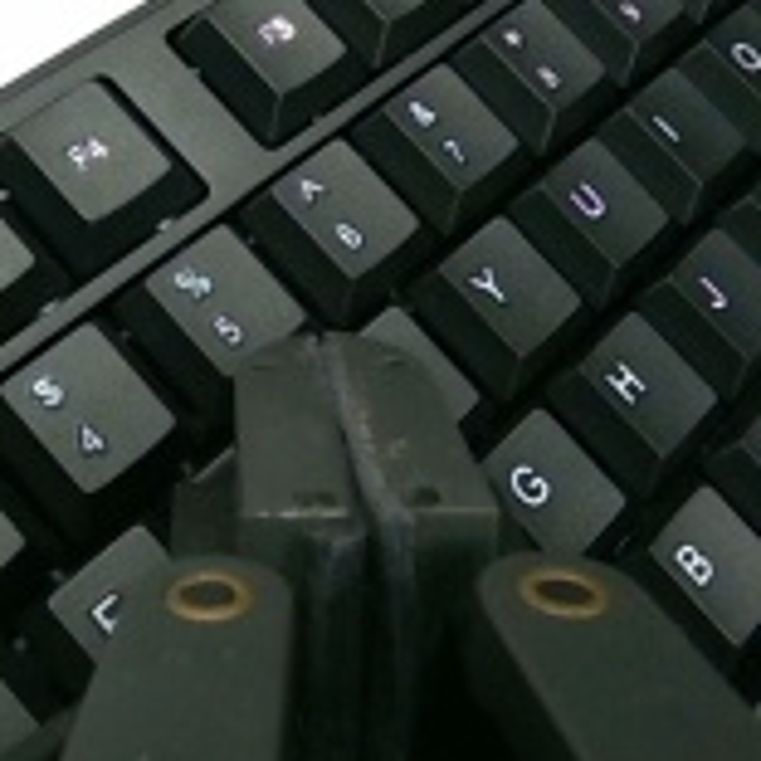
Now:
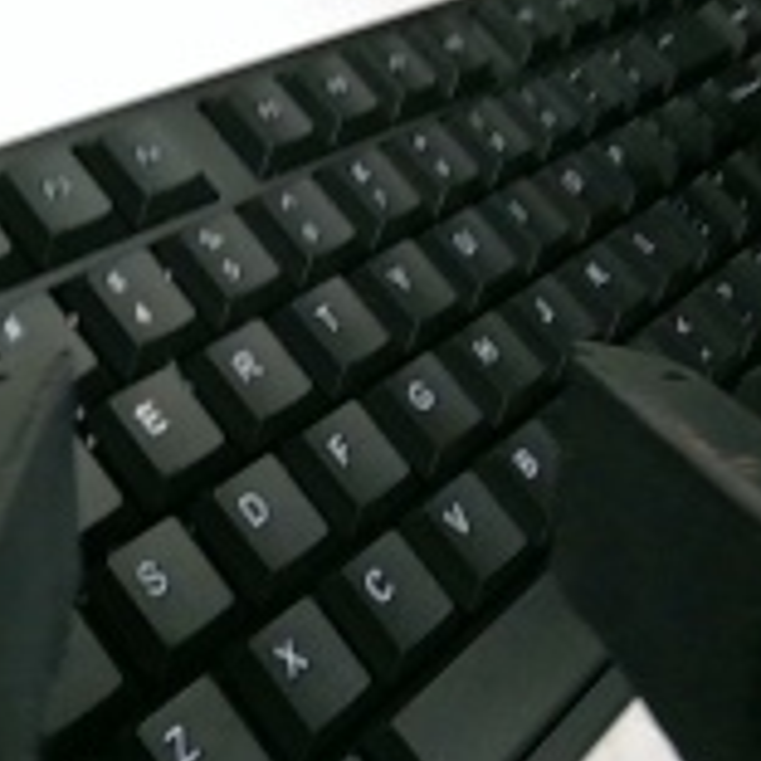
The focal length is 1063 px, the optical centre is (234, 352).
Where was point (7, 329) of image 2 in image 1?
out of view
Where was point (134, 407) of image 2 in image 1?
[86, 605]
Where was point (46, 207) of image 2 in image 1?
out of view
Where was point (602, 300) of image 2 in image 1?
out of view
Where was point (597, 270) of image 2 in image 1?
out of view
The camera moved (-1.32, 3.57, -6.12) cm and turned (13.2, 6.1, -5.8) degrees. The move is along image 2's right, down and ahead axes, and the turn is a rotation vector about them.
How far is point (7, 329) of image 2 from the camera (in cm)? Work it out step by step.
Match in image 1: out of view, so can't triangulate
Depth by eye ≈ 15.0 cm
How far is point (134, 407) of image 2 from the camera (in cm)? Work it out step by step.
Match in image 1: (86, 605)
Lens distortion: small
With the camera's turn undone = (86, 605) rotated by (-13.2, -6.1, 5.8) degrees = (-91, 868)
Parallax in y = 868 - 407 = 461 px
Pixels from centre = 868 - 352 = 516 px
Depth = (focal length × move down - pixels from centre × move ahead) / parallax = (1063 × 3.57 - 516 × (-6.12)) / 461 = (3794.91 - (-3157.92)) / 461 = 6952.83 / 461 = 15.1 cm
